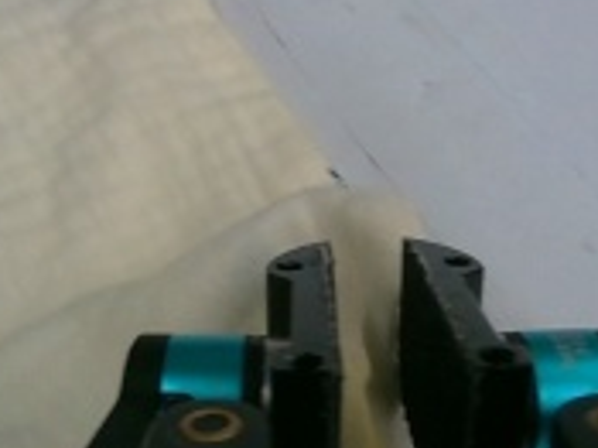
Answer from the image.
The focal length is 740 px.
- Check whether the distance from the camera to the spot at pixel x=141, y=391 exceeds 6 cm. Write 1 for yes and 0 for no.
- 1
- camera distance: the spot at pixel x=357, y=104 less than the spot at pixel x=469, y=367? Write 1 for yes and 0 for no.
- 0
- Is distance camera to the spot at pixel x=268, y=145 smaller than 6.7 cm? Write 1 for yes and 0 for no.
- 0
- Quick one: depth of the spot at pixel x=500, y=18?
- 18.1 cm
- Less than 7.7 cm between the lens and the spot at pixel x=589, y=11? Write 1 for yes and 0 for no.
- 0
